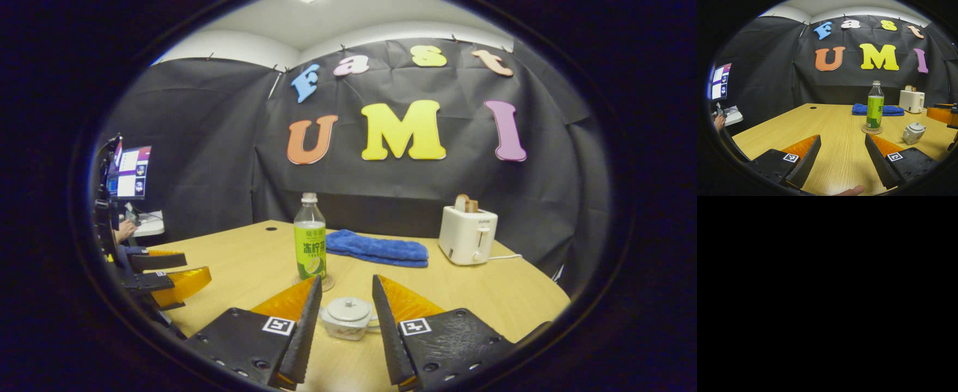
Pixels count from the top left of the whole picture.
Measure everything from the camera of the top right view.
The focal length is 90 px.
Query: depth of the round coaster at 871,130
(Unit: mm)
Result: The depth is 272 mm.
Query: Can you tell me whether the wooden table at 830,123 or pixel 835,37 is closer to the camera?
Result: Pretty sure it's the wooden table at 830,123.
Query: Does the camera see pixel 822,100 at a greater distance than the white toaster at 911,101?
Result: Yes.
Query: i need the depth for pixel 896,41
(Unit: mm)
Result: The camera is 474 mm from pixel 896,41.
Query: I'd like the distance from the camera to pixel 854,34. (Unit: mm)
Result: Its depth is about 612 mm.
